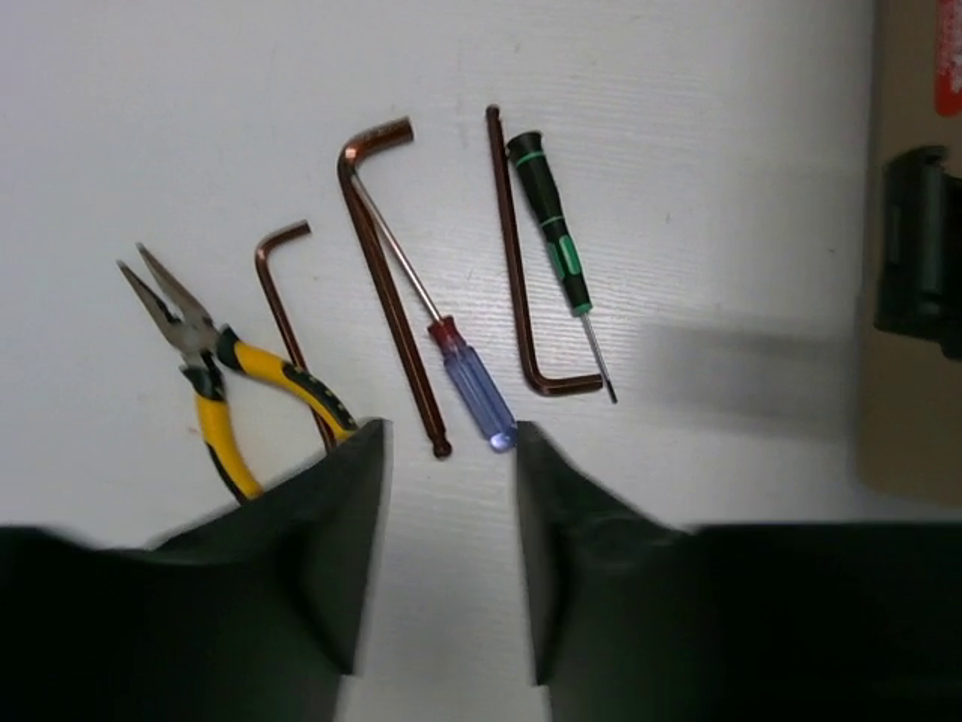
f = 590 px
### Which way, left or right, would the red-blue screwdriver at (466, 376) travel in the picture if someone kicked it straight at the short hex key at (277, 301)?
left

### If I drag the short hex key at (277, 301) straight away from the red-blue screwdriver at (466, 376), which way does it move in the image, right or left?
left

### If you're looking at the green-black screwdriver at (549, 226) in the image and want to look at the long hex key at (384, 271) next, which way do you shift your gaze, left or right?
left

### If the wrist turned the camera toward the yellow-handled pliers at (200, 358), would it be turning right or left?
left

